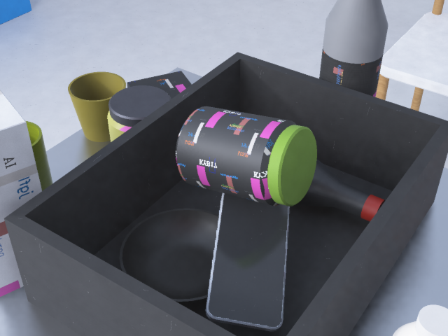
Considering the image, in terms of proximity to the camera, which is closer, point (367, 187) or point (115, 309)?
point (115, 309)

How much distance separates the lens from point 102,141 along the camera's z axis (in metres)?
0.893

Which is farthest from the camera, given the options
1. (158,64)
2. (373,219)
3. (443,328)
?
(158,64)

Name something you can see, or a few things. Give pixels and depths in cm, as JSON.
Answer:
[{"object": "bowl", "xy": [173, 253], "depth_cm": 71.6}, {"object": "jar", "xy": [247, 155], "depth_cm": 62.1}]

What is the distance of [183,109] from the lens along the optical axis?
0.766 meters

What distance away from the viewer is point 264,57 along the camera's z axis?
262.5cm

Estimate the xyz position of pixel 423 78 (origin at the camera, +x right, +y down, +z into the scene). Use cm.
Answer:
(50.5, -22.7, 159.3)

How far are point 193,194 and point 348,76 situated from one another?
24.3 centimetres

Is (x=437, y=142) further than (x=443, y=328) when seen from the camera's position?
Yes

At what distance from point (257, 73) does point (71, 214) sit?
0.321 m

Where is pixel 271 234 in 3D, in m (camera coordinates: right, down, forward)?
(0.051, 0.071, 0.678)

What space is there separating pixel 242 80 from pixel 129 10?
2254mm

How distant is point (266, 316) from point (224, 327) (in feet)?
0.161

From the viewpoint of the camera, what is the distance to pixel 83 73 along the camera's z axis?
8.254ft

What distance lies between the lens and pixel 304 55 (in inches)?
103.76

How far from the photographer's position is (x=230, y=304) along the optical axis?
0.620m

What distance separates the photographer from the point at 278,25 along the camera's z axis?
2.856 meters

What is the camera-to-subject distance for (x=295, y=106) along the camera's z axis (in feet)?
2.716
